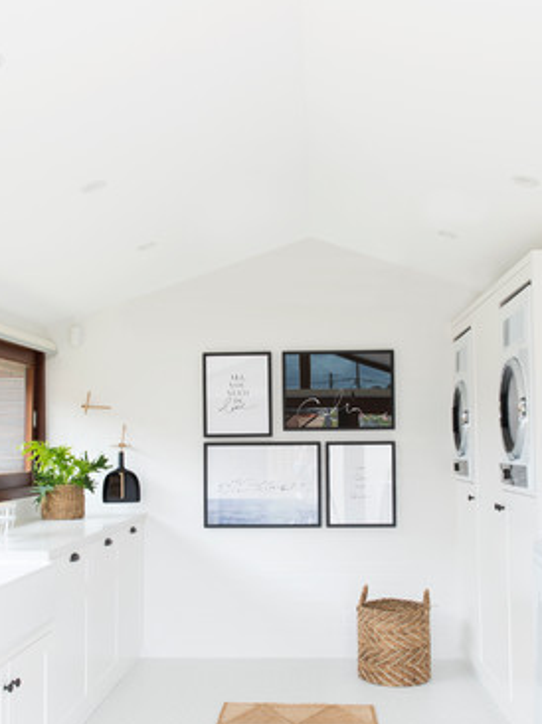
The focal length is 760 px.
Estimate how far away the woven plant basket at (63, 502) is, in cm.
412.5
